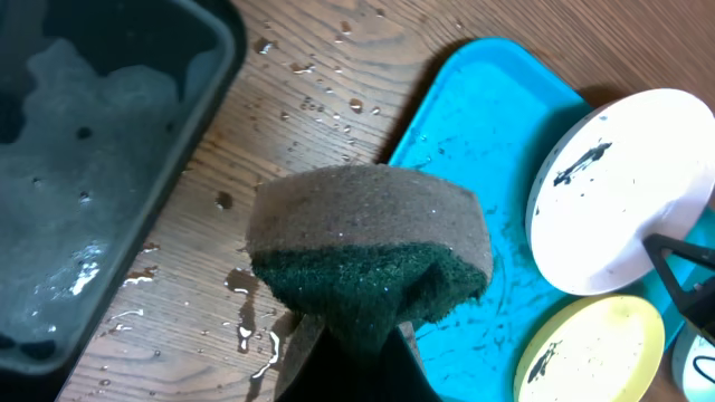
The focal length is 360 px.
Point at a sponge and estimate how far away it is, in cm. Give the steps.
Pixel: (371, 250)
Edges: (349, 166), (390, 331)
Size in pixels = √((390 - 349)² + (331 - 166)²) = 170 px
Physical size ≈ 3.7 cm
Distance = focal length · physical size / size in pixels = 360 · 3.7 / 170 = 7.8 cm
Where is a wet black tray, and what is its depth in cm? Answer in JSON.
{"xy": [120, 66], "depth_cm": 20.4}
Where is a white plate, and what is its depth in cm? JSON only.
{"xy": [621, 189], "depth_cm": 32.6}
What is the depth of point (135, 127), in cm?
21.4
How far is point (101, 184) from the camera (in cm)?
21.7
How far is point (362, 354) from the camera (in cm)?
7.4
